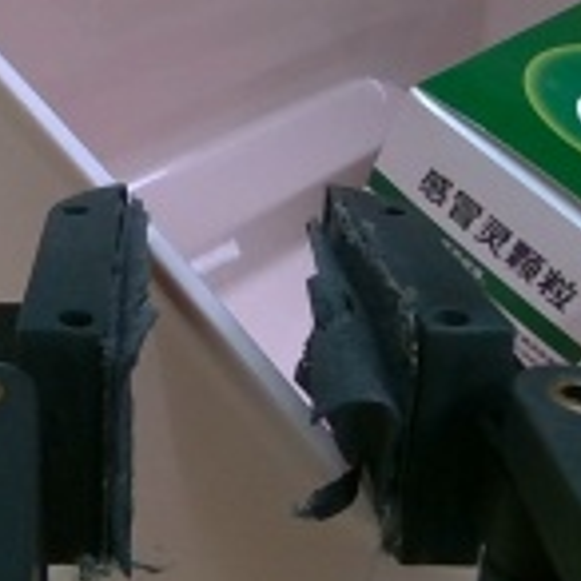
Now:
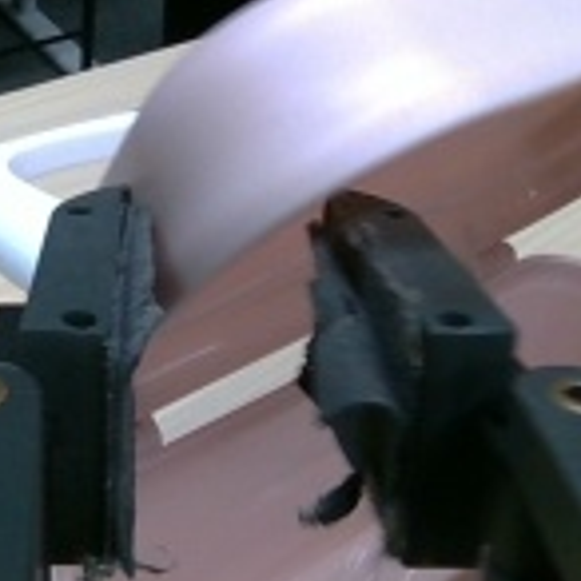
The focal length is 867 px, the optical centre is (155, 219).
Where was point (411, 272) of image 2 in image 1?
on the gripper
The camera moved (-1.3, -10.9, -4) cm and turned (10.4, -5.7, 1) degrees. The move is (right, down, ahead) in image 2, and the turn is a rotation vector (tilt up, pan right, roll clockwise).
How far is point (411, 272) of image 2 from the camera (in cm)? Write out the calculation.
Same point in image 1: it moves with the camera, so can't triangulate
Depth ≈ 8.4 cm
